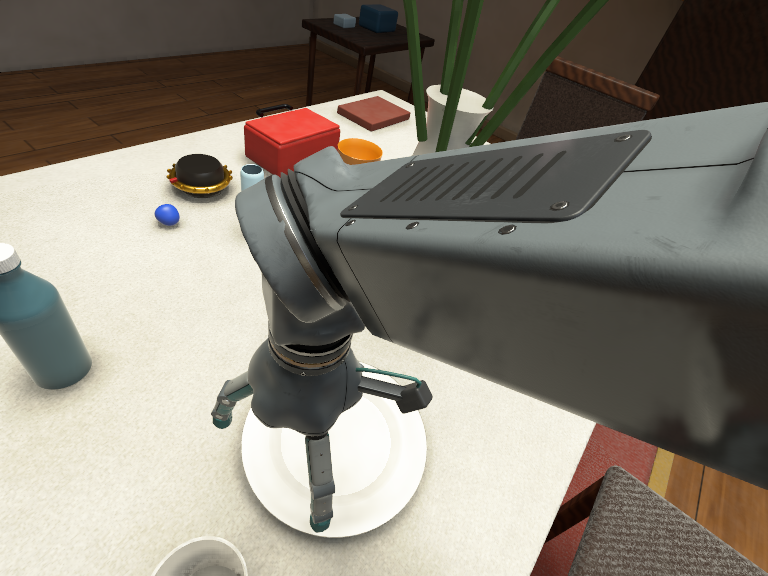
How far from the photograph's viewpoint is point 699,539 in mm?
870

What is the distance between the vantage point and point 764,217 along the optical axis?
0.204 feet

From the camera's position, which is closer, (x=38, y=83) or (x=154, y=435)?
(x=154, y=435)

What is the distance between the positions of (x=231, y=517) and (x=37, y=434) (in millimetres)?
273

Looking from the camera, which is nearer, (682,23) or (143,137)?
(682,23)

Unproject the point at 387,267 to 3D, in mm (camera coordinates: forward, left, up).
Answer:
(130, -1, 7)

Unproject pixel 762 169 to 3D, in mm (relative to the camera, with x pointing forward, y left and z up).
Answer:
(65, -60, 19)

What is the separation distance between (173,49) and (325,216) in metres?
4.259

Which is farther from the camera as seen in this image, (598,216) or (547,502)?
(547,502)

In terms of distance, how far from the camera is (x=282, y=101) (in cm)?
328.6

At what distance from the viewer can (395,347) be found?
734 mm

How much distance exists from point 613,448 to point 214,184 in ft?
5.375

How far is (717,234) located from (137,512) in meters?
0.606

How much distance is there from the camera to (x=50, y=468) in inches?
19.61

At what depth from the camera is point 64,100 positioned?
2640 mm

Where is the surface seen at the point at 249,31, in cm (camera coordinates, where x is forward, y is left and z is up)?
(392.0, 128.6, 245.2)

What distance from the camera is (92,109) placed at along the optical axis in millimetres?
2627

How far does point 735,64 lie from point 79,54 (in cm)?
408.1

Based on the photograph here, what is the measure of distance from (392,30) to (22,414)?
3.113m

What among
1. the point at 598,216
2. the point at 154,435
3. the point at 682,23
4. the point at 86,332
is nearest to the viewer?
the point at 598,216

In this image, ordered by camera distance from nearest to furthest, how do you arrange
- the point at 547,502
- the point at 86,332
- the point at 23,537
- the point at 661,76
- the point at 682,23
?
the point at 23,537 < the point at 547,502 < the point at 86,332 < the point at 682,23 < the point at 661,76

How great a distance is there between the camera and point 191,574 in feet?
1.468

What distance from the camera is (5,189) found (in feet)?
2.724
